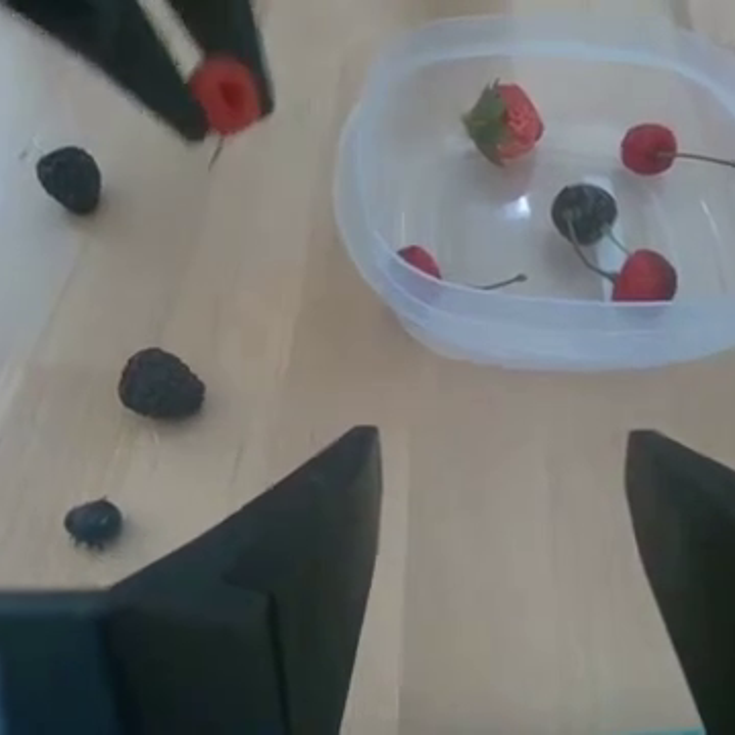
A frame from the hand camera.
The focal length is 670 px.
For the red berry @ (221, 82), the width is 2 cm.
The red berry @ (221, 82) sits 21 cm from the camera.
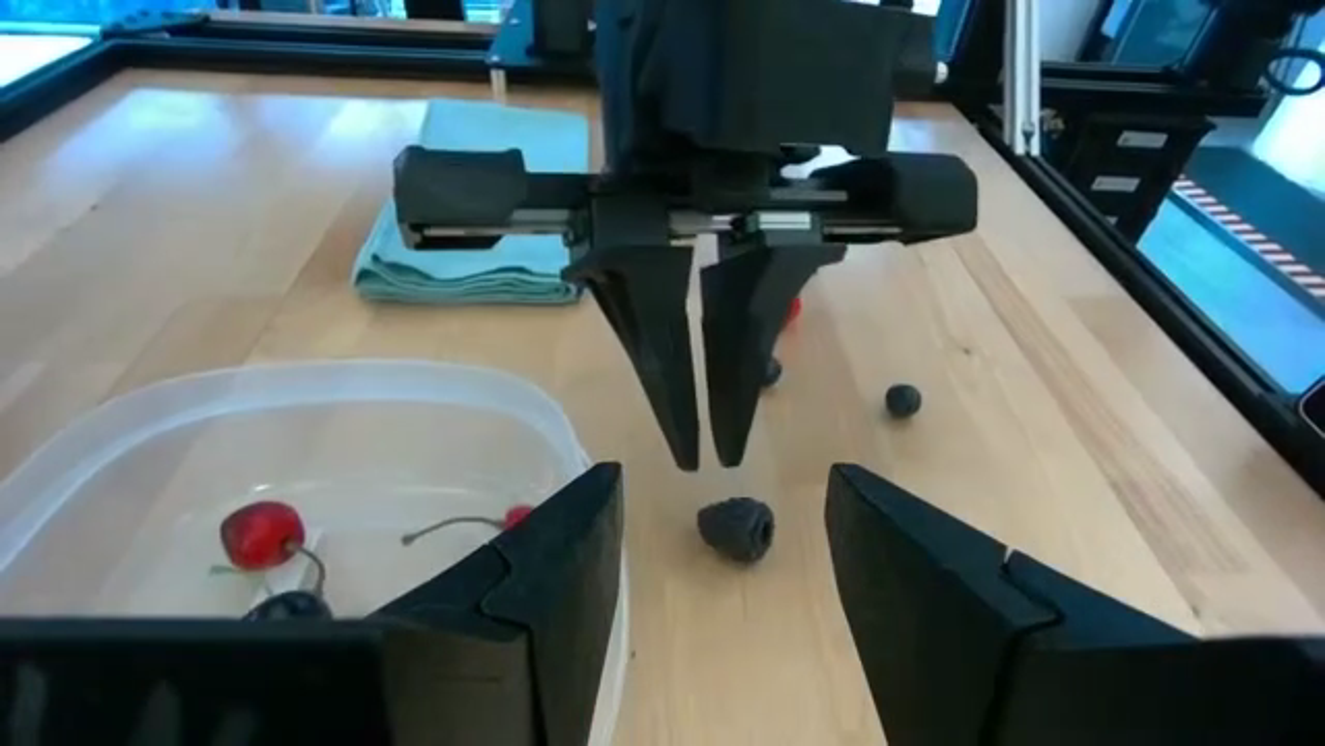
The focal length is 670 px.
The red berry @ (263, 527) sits 21 cm from the camera.
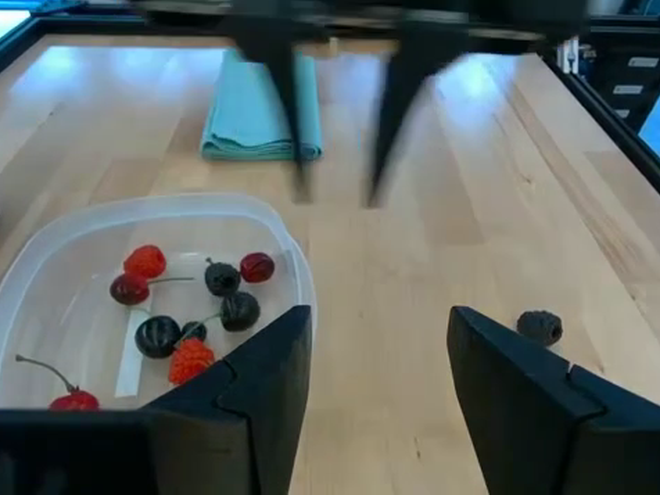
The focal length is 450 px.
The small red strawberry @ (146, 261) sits 30 cm from the camera.
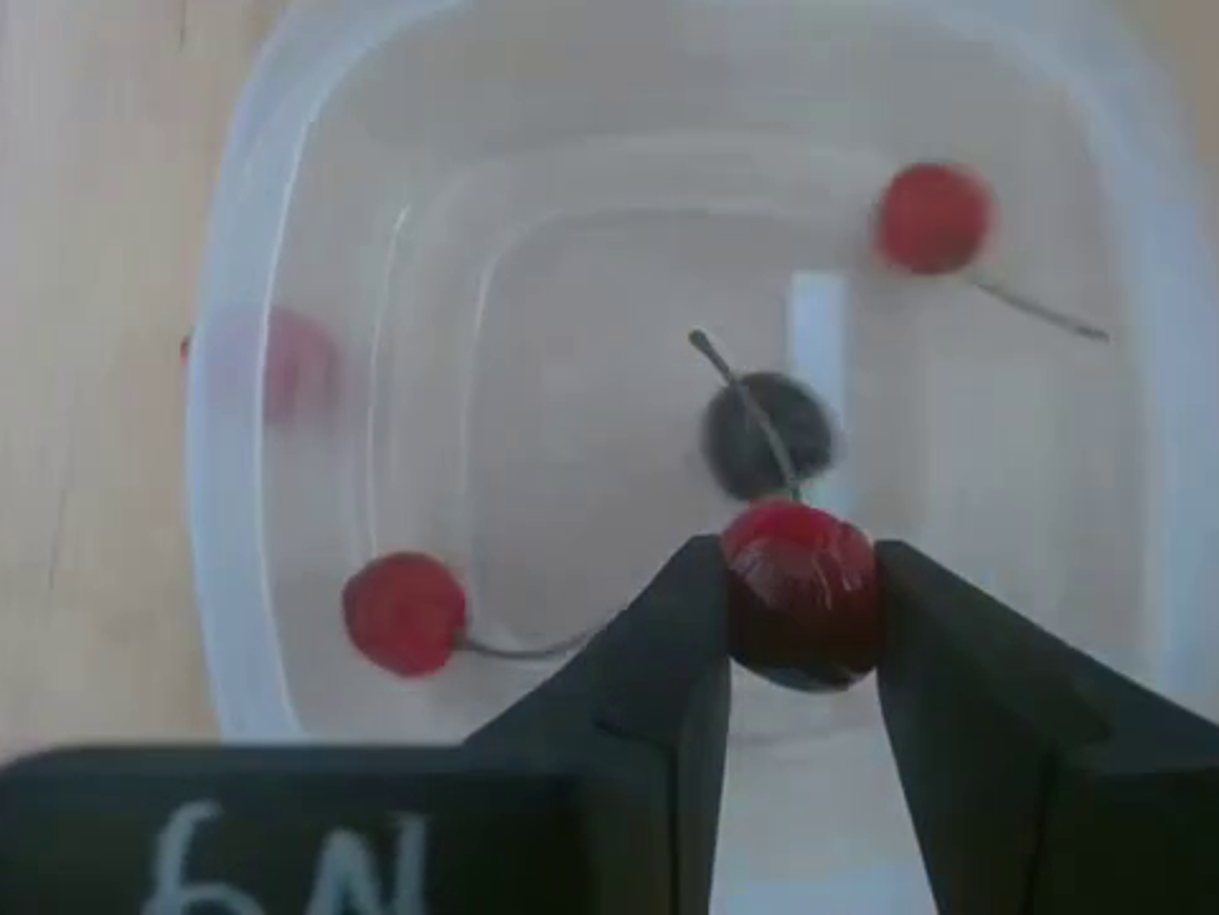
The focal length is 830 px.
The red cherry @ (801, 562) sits 10 cm from the camera.
